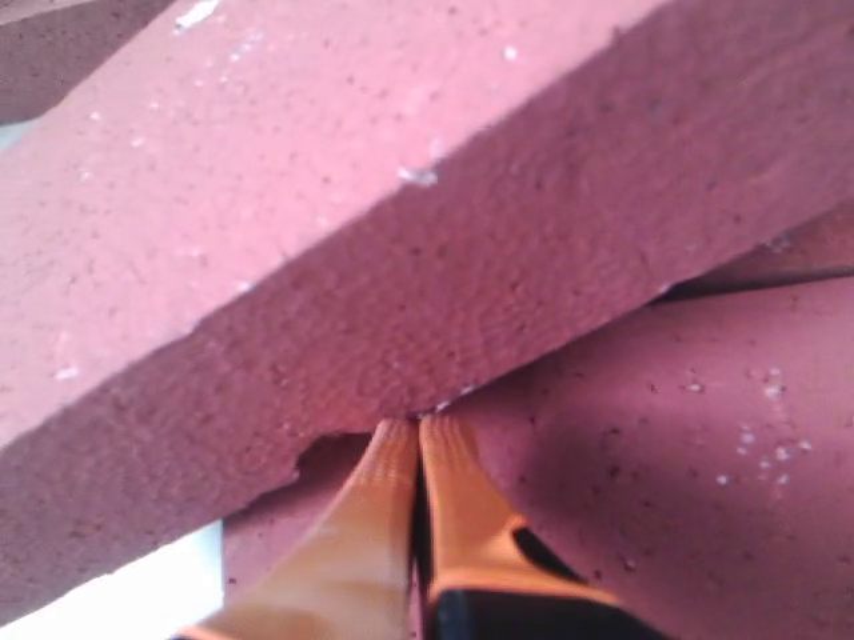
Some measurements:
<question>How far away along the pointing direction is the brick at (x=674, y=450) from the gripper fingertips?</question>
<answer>0.6 inches.</answer>
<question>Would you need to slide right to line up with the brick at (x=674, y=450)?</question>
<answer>Yes.</answer>
